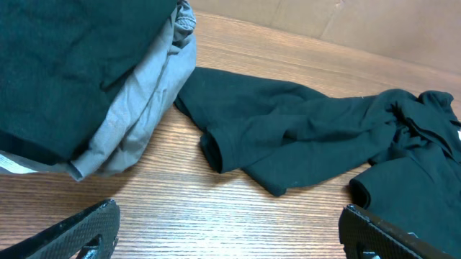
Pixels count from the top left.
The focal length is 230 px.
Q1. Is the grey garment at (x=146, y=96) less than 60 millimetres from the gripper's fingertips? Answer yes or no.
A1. no

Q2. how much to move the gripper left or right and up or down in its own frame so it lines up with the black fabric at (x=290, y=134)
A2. 81 millimetres right, 73 millimetres down

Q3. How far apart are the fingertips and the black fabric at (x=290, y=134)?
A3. roughly 239 millimetres

